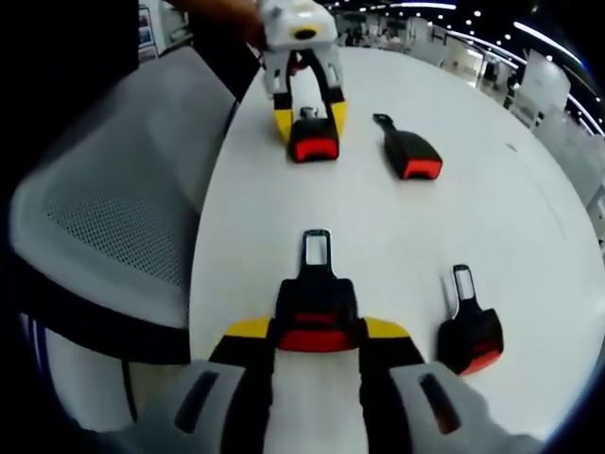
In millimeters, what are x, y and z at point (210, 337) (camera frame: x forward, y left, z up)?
(122, 75, -79)

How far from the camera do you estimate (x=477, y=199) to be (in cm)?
17.3

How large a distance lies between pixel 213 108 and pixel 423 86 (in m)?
0.584

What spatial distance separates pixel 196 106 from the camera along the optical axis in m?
0.242

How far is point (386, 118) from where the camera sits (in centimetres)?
25.7

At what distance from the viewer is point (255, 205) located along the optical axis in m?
0.185

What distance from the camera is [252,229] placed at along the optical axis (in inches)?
6.70

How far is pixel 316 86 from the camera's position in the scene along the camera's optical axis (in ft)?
1.221

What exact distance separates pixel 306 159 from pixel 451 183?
0.172m

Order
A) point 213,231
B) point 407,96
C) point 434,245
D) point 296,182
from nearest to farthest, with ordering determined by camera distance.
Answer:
point 434,245 < point 213,231 < point 296,182 < point 407,96

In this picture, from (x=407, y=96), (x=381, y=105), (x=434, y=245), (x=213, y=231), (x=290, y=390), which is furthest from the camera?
(x=407, y=96)

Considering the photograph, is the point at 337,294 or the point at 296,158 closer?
the point at 337,294

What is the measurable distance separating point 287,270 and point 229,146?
8.20 inches

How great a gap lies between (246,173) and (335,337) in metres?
0.189

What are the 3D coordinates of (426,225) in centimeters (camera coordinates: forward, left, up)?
(16.0, -10.7, 0.6)

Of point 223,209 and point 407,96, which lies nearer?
point 223,209

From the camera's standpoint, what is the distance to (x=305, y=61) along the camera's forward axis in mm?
186

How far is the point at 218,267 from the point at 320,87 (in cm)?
23.2

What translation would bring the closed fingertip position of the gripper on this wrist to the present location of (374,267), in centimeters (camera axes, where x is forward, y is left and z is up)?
(1.9, -4.6, 3.5)

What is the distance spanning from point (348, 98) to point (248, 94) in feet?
0.816

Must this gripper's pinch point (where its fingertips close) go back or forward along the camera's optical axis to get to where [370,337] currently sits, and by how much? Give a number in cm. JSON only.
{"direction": "back", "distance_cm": 4.3}

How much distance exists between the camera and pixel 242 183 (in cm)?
20.4

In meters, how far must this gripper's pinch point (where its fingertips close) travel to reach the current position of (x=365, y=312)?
0.035

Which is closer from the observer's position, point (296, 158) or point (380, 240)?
point (380, 240)

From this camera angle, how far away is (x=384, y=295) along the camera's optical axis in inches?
5.21

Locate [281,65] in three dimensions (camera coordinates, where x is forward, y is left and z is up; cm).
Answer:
(17.1, 3.3, 19.3)

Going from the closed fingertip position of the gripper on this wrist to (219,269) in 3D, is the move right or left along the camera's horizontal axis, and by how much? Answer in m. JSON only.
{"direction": "left", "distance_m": 0.078}
